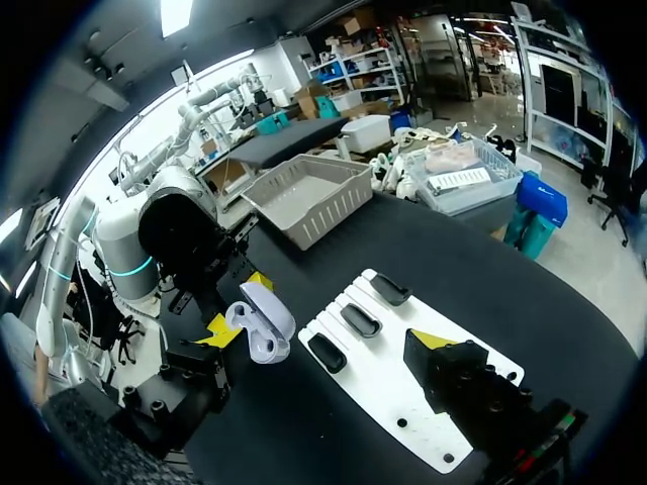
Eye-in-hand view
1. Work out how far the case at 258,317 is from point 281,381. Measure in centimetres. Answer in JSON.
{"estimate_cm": 20.5}
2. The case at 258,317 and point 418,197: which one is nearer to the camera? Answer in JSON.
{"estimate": "case at 258,317"}
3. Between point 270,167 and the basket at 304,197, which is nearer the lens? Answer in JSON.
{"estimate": "basket at 304,197"}
